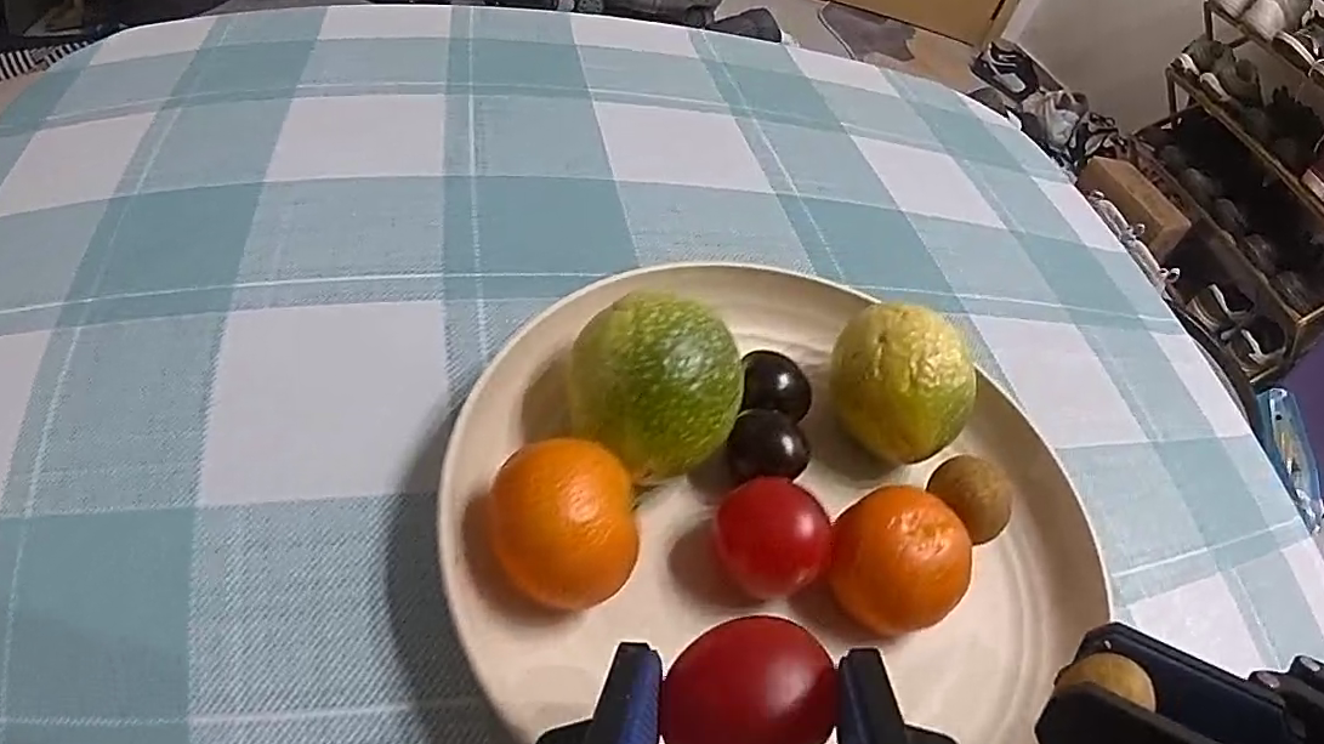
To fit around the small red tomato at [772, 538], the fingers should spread 3 cm.
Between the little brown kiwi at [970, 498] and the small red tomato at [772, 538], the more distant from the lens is the little brown kiwi.
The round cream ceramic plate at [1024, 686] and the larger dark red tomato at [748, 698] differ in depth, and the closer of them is the larger dark red tomato.
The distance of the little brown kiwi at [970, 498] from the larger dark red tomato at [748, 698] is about 15 cm.
